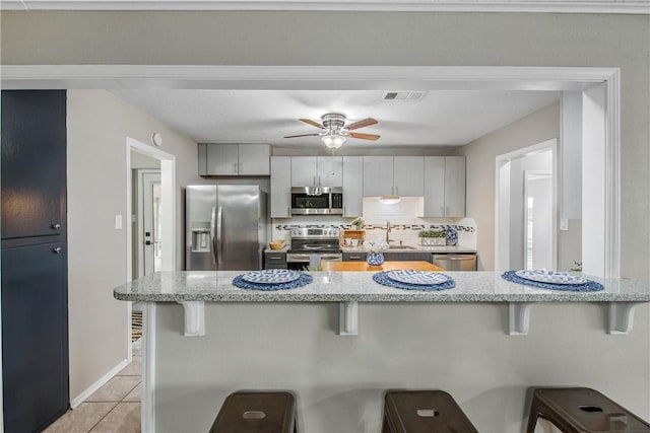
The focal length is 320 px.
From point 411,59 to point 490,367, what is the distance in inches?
59.7

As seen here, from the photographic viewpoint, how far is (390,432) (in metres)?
1.29

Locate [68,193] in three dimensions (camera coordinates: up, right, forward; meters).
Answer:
(0.16, -1.79, 2.26)

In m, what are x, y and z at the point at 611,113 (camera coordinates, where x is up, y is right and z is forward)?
(0.51, 1.41, 1.59)

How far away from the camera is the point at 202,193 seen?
13.3 ft

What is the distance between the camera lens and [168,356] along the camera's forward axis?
4.91 ft

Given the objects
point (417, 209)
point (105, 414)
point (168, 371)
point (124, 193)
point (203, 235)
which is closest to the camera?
point (168, 371)

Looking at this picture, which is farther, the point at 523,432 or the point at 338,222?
the point at 338,222

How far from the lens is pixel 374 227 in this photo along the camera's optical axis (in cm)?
506

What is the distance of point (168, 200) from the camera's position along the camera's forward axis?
382 cm

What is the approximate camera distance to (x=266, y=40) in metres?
1.58

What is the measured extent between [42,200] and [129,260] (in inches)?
42.3

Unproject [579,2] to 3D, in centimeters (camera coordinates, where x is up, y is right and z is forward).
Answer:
(102, 121, 154)

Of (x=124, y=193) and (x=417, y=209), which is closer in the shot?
(x=124, y=193)

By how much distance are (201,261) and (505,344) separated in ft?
11.5

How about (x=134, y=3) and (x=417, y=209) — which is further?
(x=417, y=209)

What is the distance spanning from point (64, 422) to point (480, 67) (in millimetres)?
3299

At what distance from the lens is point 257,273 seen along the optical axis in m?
1.55

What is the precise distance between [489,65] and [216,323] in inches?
70.5

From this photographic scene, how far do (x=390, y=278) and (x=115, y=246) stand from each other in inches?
97.6

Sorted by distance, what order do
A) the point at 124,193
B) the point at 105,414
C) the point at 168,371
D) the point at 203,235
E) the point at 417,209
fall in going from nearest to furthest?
the point at 168,371 → the point at 105,414 → the point at 124,193 → the point at 203,235 → the point at 417,209

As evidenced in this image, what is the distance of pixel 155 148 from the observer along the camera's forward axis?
3.42m

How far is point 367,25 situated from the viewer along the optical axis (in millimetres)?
1581
